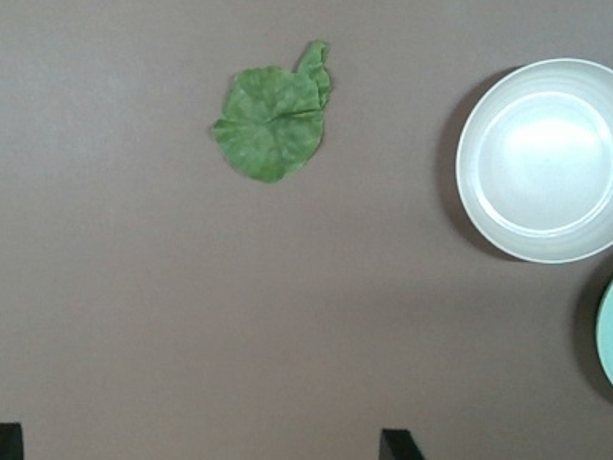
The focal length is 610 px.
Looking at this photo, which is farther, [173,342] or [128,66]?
[173,342]

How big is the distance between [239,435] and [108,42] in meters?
0.429

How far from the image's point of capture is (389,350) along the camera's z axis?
0.647m

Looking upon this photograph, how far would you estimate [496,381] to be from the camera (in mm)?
662

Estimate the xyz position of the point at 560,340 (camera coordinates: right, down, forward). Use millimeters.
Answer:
(265, 116, 663)

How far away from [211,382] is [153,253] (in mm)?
150

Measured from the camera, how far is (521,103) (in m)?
0.619

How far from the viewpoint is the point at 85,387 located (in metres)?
0.620

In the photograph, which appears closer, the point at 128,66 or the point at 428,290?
the point at 128,66

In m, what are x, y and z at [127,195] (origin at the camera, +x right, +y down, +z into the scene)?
(-0.182, -0.035, 0.600)

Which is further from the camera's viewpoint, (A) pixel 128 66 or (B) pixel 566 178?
(B) pixel 566 178

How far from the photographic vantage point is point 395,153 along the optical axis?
0.621 m

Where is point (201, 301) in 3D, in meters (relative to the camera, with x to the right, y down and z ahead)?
(-0.109, 0.074, 0.621)

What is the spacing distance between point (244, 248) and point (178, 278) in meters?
0.074

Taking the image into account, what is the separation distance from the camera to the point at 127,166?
596 millimetres

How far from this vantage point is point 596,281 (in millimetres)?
658

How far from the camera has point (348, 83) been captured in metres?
0.608

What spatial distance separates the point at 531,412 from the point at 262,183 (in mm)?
376

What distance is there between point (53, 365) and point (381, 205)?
38.1 cm

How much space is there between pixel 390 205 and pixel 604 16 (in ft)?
0.910

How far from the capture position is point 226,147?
0.603 meters
